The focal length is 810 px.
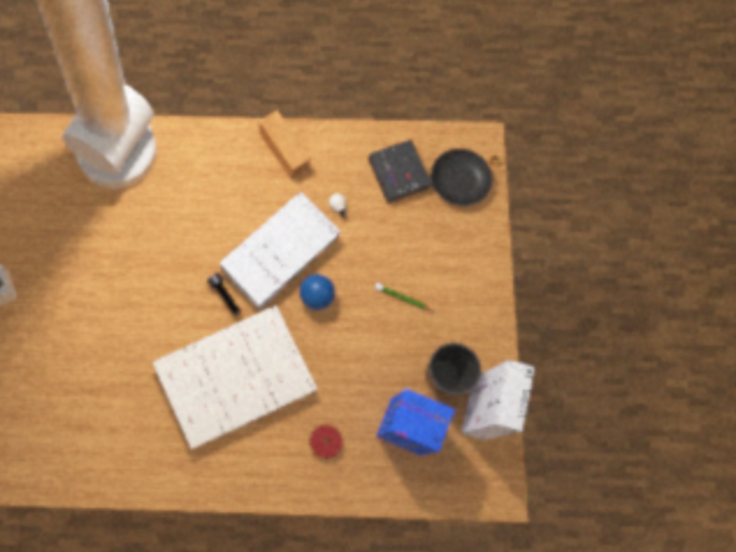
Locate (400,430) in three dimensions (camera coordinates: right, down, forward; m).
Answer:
(0.042, 0.213, 1.146)

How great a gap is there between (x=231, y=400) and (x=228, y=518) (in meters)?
0.96

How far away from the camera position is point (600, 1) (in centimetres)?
261.5

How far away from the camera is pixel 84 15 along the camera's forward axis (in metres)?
0.86

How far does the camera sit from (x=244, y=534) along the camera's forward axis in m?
2.05

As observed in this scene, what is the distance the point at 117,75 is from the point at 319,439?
1.983 ft

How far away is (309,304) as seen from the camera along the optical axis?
1.25 meters

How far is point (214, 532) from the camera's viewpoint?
2037mm

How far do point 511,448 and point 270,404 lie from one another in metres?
0.37

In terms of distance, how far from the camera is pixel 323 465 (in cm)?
123.4

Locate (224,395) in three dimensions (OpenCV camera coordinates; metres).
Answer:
(-0.217, 0.182, 1.211)

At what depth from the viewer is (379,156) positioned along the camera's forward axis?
4.430 ft

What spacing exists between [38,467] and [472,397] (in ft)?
2.19

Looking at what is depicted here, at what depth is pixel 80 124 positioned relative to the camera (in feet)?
3.83

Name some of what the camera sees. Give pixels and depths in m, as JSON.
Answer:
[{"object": "book", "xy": [235, 376], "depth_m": 1.221}, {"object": "box", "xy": [416, 423], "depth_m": 1.152}]
